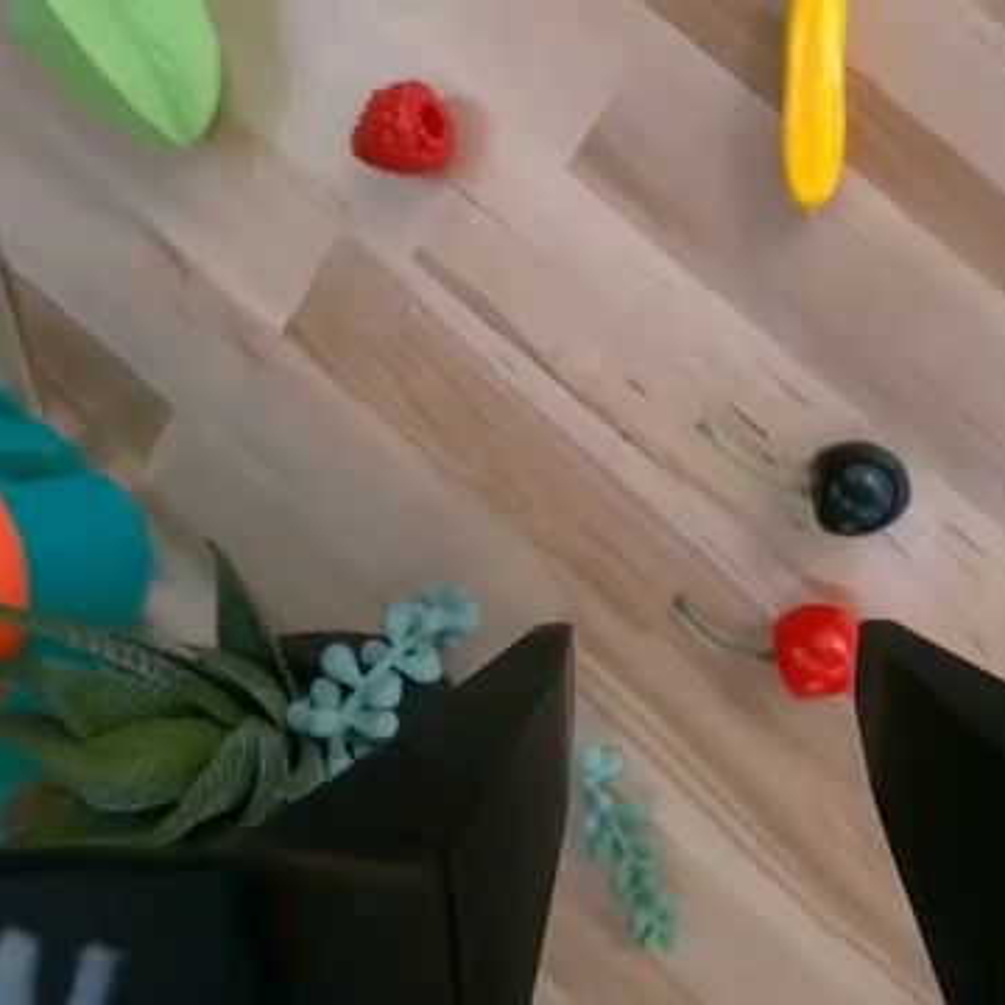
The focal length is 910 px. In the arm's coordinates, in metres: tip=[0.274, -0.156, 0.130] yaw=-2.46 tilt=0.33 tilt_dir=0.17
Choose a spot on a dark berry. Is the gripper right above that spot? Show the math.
Dark berry: at (858, 487)
Where the gripper would land: (822, 488)
Gap right in the picture ≈ 0.008 m
Gap up in the picture ≈ 0.001 m
Picture right, in the arm's axes = (cos(yaw), sin(yaw)) = (cos(-2.46), sin(-2.46)) = (-0.777, -0.630)
Picture up, in the arm's axes = (-sin(yaw), cos(yaw)) = (0.630, -0.777)
Move = gap right × picture right + gap up × picture up = 0.008 × (-0.777, -0.630) + 0.001 × (0.630, -0.777) = (-0.006, -0.006) m
New position = tip + move = (0.274, -0.156) + (-0.006, -0.006) = (0.268, -0.162) m
Distance to move = √((-0.006)² + (-0.006)²) = 0.008 m
Lined up (within 0.02 m)? 0.008 < 0.02, so yes
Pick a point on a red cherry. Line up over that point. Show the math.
Red cherry: at (813, 649)
Where the gripper would land: (822, 488)
Gap right in the picture ≈ -0.001 m
Gap up in the picture ≈ -0.044 m
Picture right, in the arm's axes = (cos(yaw), sin(yaw)) = (cos(-2.46), sin(-2.46)) = (-0.777, -0.630)
Picture up, in the arm's axes = (-sin(yaw), cos(yaw)) = (0.630, -0.777)
Move = gap right × picture right + gap up × picture up = -0.001 × (-0.777, -0.630) + (-0.044) × (0.630, -0.777) = (-0.027, 0.035) m
New position = tip + move = (0.274, -0.156) + (-0.027, 0.035) = (0.247, -0.121) m
Distance to move = √((-0.027)² + 0.035²) = 0.044 m
Lined up before moving (within 0.02 m)? 0.044 ≥ 0.02, so no
